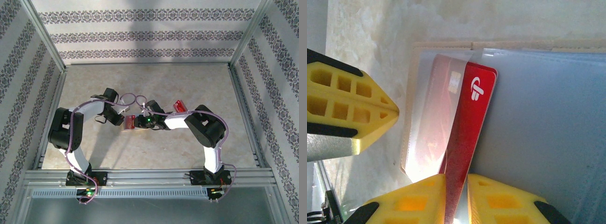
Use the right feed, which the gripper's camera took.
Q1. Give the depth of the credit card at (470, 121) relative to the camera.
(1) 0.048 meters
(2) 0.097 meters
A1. 2

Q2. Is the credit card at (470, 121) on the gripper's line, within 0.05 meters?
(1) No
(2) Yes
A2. 2

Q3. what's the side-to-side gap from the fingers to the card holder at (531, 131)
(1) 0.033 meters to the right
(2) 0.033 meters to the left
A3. 1

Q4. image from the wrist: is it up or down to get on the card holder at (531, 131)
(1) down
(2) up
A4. 2

